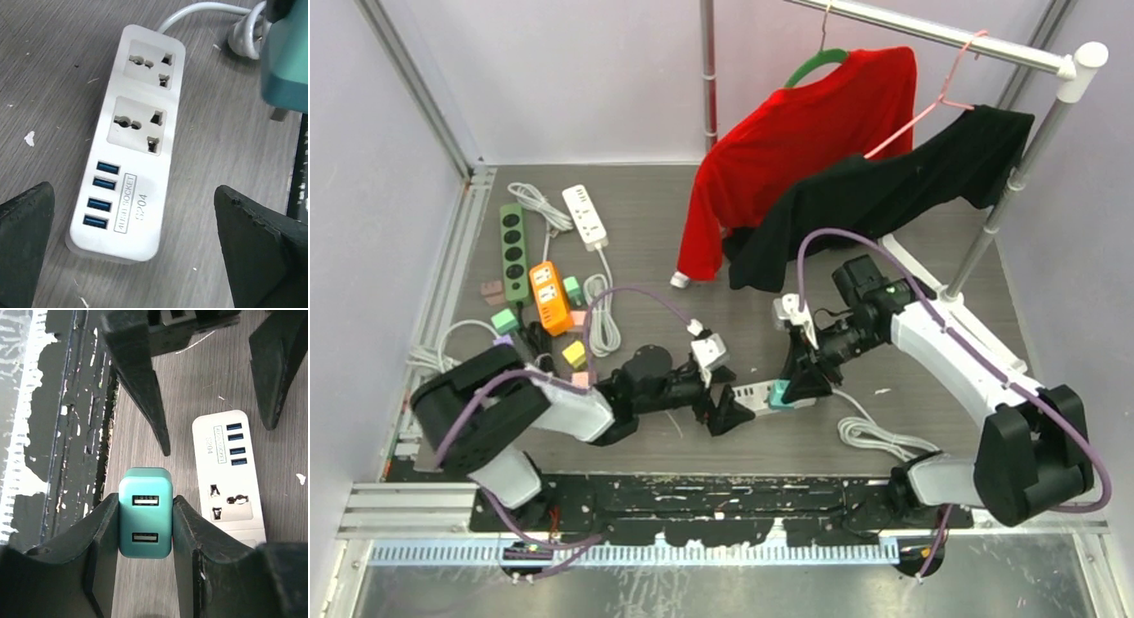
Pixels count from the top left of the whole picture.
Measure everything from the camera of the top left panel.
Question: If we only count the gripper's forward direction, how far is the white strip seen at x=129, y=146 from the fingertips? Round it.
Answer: 4 centimeters

